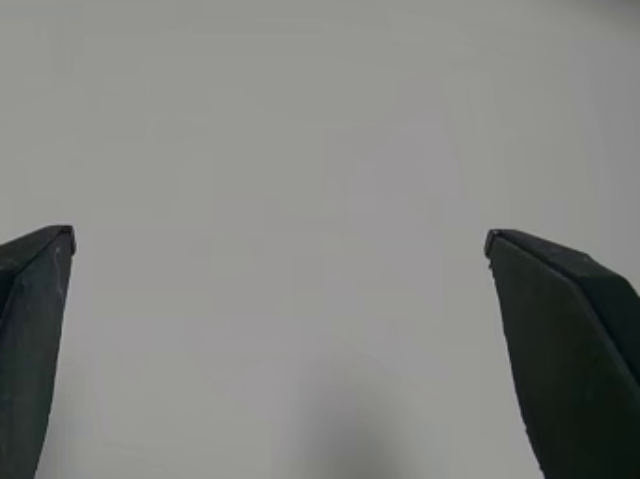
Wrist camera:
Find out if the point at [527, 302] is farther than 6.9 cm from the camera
Yes
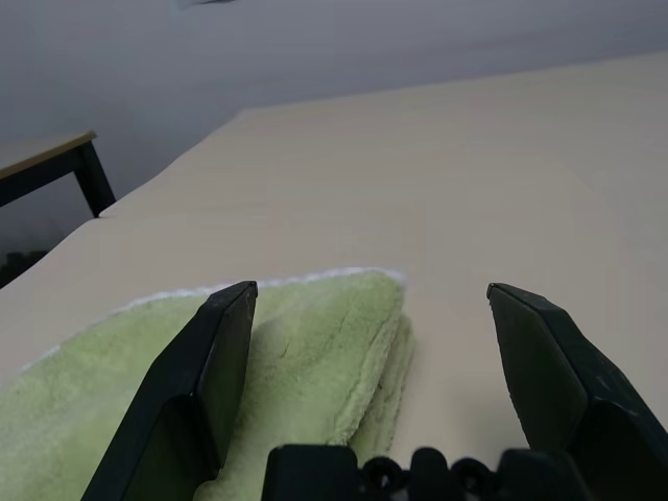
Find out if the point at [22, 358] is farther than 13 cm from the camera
Yes
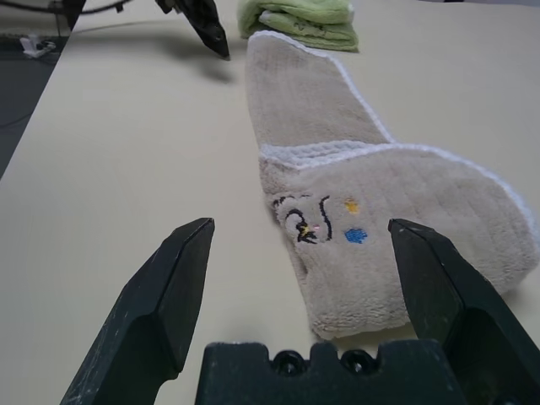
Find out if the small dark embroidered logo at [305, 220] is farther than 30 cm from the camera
No
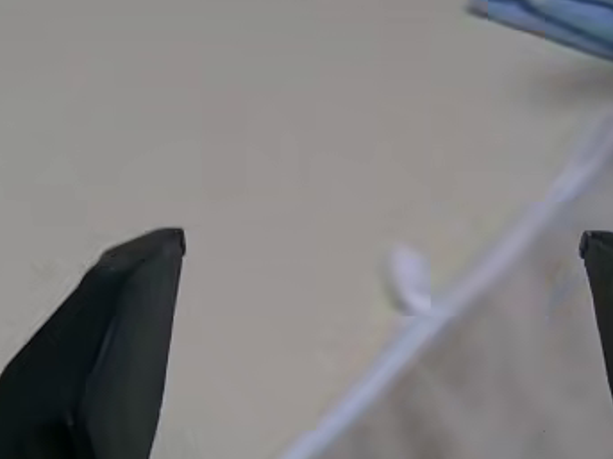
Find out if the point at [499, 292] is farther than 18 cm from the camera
Yes
